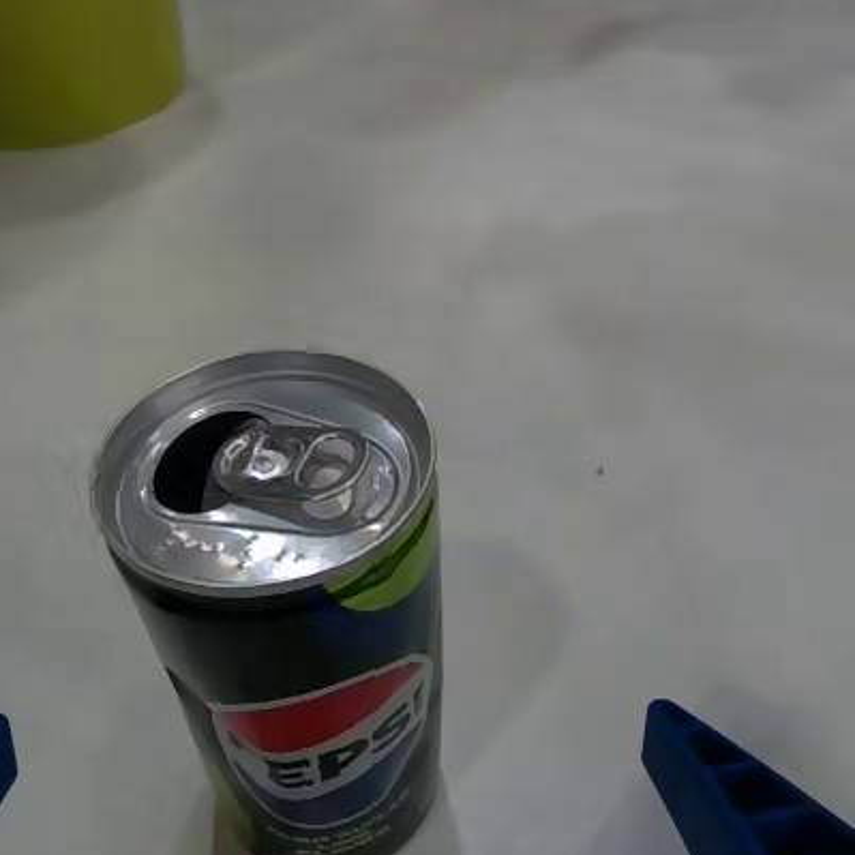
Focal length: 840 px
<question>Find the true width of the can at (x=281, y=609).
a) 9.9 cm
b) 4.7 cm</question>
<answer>b)</answer>
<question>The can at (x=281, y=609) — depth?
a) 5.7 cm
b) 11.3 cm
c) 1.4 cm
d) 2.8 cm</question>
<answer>b)</answer>
